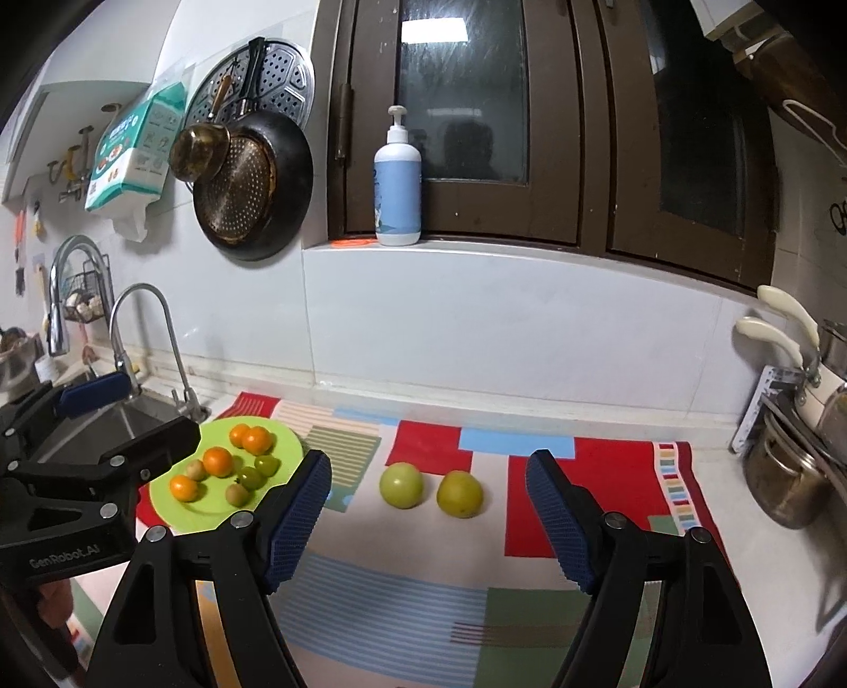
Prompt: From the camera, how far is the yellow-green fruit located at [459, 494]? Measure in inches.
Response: 11.8

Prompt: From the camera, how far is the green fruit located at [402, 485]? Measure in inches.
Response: 12.5

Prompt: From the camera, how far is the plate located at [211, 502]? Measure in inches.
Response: 11.6

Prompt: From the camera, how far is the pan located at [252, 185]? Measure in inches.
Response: 12.9

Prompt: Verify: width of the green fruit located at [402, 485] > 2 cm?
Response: yes

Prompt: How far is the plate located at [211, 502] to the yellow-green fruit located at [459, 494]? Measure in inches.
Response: 11.3

